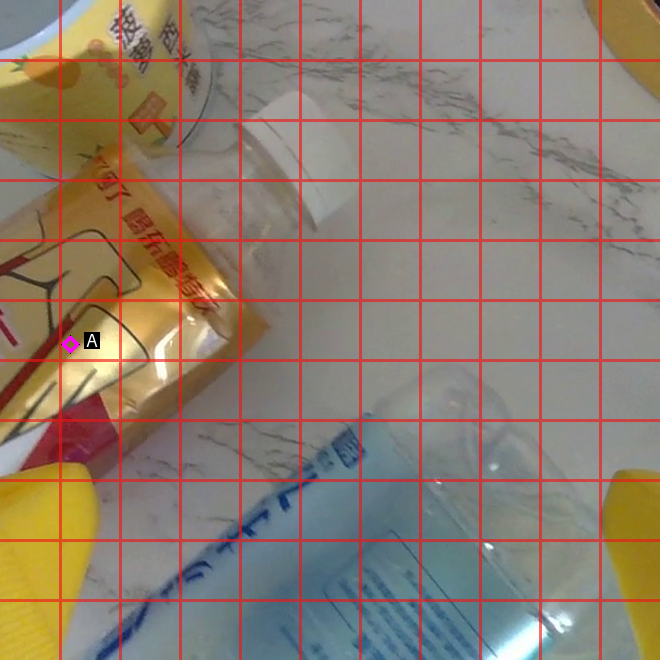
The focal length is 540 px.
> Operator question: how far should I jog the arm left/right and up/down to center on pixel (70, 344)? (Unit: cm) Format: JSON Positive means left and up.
{"left_cm": 5.5, "up_cm": 1.8}
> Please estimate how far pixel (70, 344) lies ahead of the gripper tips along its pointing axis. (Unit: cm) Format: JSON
{"estimate_cm": 2.1}
